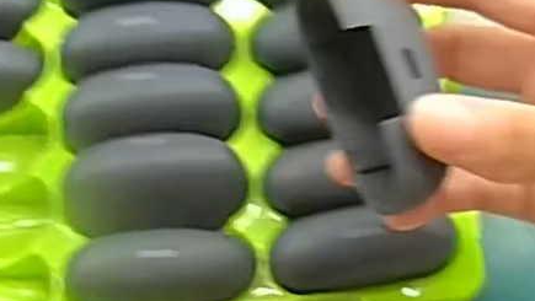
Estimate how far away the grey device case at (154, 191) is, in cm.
31.0
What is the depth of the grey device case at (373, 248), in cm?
30.4
